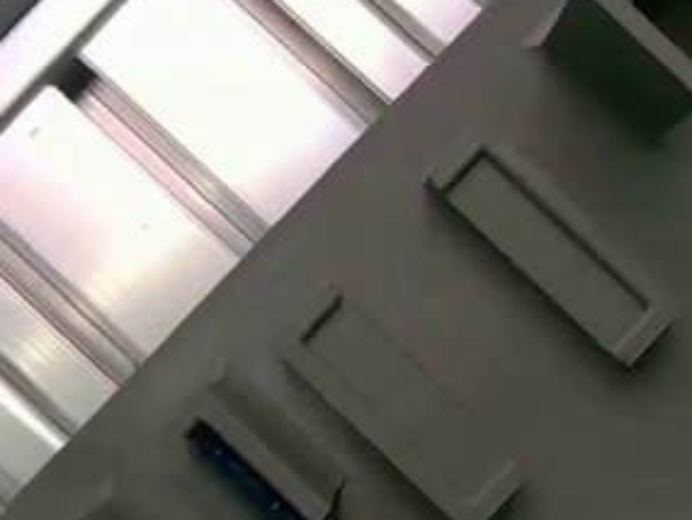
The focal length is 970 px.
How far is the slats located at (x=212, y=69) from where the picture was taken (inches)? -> 8.7 inches.
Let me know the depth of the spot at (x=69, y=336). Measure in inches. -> 8.7 inches.
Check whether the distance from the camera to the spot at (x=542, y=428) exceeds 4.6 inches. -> Yes.
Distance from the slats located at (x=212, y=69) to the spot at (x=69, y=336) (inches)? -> 2.7 inches.
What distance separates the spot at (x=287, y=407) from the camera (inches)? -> 8.2 inches.
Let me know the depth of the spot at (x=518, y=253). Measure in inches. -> 7.9 inches.
